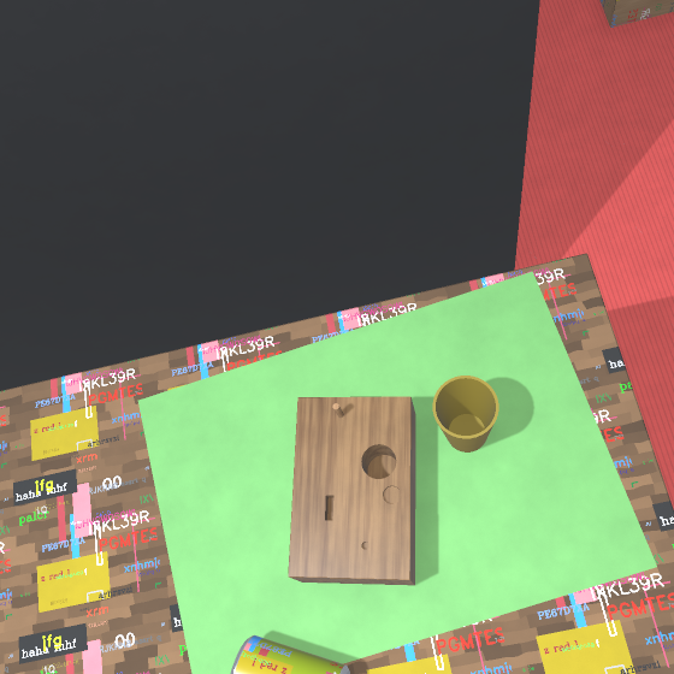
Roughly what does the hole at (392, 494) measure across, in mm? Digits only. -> 19
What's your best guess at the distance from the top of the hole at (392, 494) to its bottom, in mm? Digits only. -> 4
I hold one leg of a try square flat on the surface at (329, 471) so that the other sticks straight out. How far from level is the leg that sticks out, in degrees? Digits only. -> 90
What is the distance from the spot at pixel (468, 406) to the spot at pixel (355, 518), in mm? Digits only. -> 183
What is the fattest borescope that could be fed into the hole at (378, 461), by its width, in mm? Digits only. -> 37
